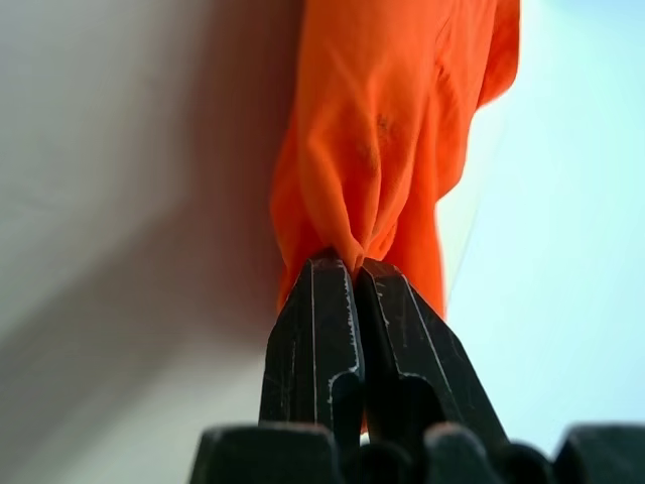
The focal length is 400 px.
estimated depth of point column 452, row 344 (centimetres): 6.5
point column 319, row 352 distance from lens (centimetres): 6.0
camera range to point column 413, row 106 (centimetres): 9.7
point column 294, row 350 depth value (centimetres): 6.2
